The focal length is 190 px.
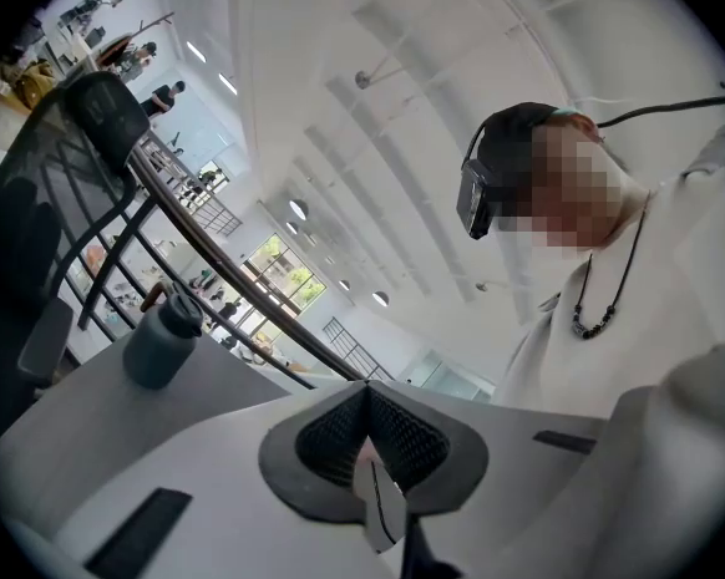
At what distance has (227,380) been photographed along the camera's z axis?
0.511m

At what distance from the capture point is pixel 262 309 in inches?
29.14

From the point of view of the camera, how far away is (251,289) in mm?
709

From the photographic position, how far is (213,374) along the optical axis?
47.6cm

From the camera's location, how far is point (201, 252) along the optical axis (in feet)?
1.986
